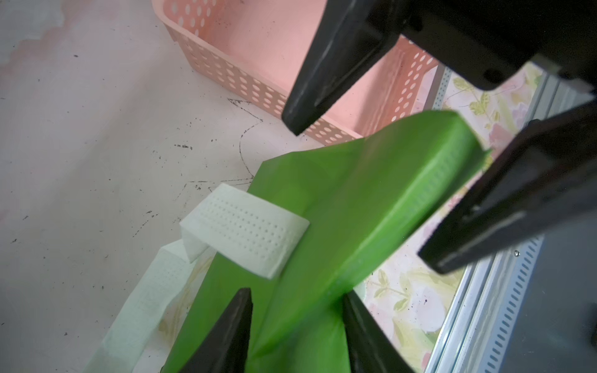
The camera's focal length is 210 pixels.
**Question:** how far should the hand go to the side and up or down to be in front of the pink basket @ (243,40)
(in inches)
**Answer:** 2.6 in to the left, then 4.6 in up

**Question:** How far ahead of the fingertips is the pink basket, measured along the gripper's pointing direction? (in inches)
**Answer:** 10.3 in

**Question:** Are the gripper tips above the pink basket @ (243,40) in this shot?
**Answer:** no

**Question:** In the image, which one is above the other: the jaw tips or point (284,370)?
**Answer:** the jaw tips

